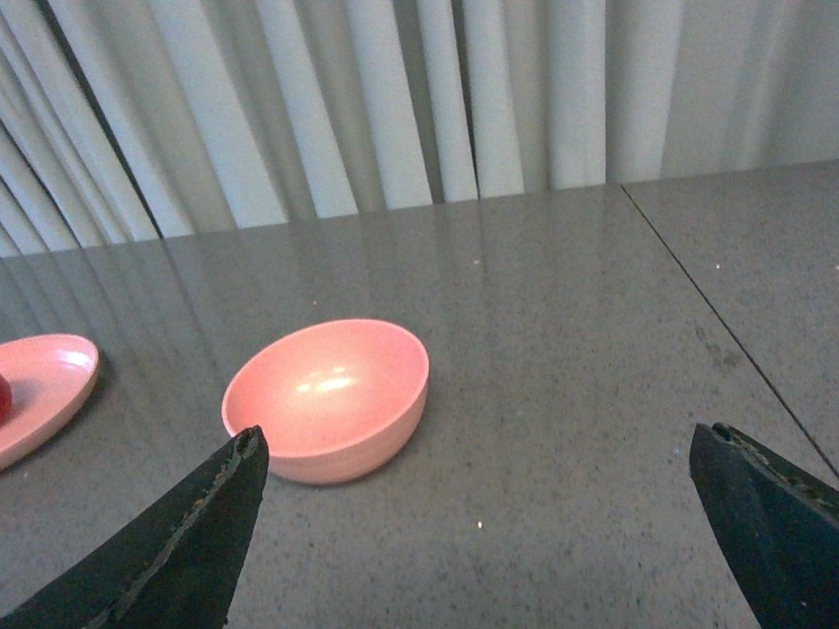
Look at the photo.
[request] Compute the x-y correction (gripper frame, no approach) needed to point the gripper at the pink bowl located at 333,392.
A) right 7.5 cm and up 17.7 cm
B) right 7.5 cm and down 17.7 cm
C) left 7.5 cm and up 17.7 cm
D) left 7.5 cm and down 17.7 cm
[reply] D
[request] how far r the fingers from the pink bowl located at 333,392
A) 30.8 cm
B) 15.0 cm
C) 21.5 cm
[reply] A
